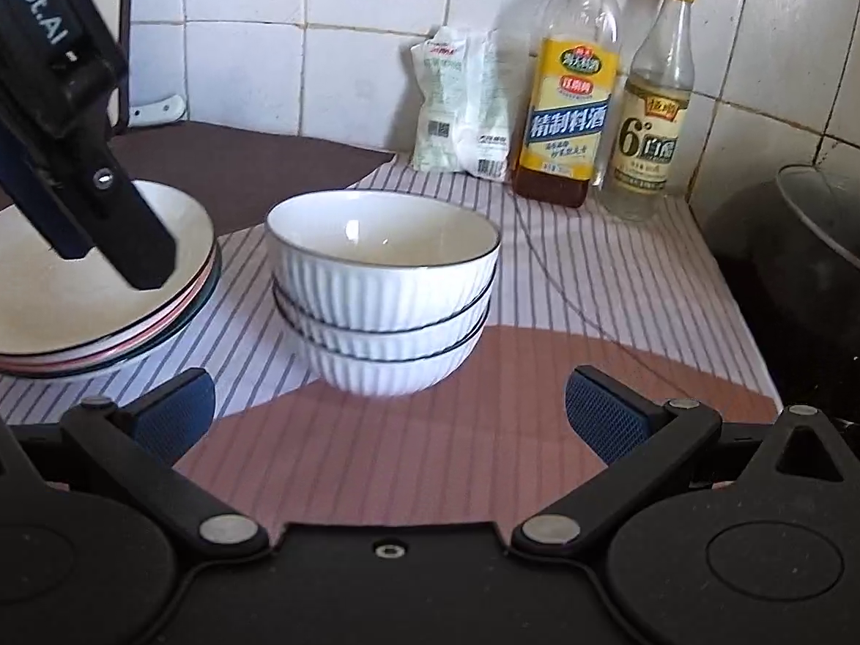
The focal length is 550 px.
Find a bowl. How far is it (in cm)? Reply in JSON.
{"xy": [350, 268], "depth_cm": 22.1}
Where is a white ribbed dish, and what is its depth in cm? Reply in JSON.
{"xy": [406, 344], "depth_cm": 24.3}
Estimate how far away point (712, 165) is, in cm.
52.9
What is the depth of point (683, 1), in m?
0.414
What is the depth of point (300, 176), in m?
0.525
